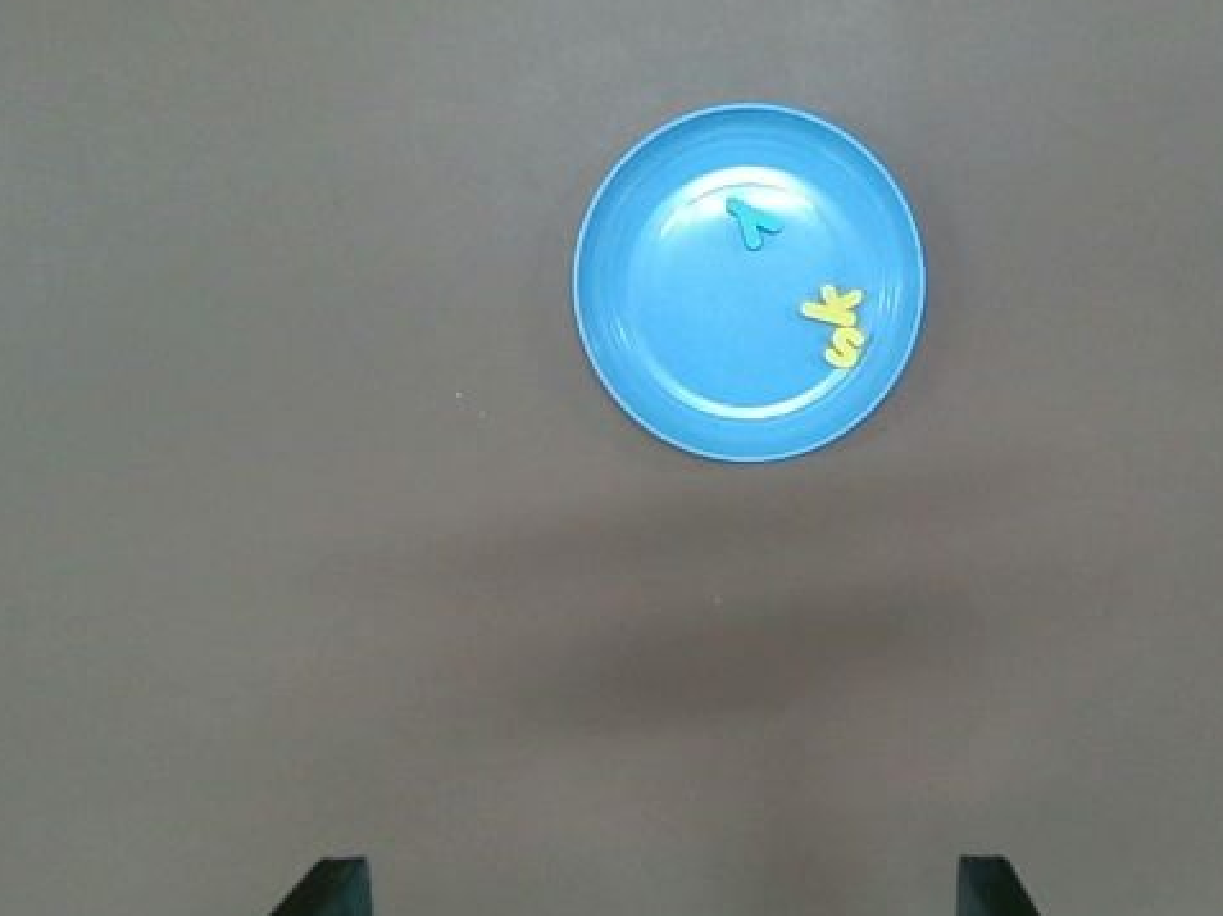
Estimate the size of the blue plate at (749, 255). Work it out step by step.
Physical size ≈ 19.7 cm
Edges: (749, 106), (749, 460)
Size in pixels = 460 − 106 = 354 px
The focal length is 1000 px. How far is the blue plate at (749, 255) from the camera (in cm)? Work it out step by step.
Depth = focal length × physical size / size in pixels = 1000 × 19.7 / 354 = 55.6 cm
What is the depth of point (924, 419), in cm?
60.3
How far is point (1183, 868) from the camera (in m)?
0.68
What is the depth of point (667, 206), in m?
0.56
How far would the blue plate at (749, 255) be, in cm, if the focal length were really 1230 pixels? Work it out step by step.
Depth = focal length × physical size / size in pixels = 1230 × 19.7 / 354 = 68.4 cm
